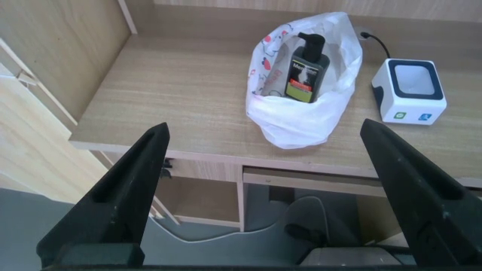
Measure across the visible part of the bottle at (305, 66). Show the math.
Physical size ≈ 6.4 cm
Opposite edges: (290, 62), (324, 72)
Size in pixels = sqrt((324 - 290)^2 + (72 - 62)^2) = 35 px
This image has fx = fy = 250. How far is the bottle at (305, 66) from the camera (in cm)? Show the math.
Distance = focal length * physical size / size in pixels = 250 * 6.4 / 35 = 45.7 cm
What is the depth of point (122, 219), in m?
0.08
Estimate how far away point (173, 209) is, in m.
0.95
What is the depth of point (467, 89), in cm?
54.2
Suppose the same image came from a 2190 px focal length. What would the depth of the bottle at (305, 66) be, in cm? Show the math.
Distance = focal length * physical size / size in pixels = 2190 * 6.4 / 35 = 400.5 cm
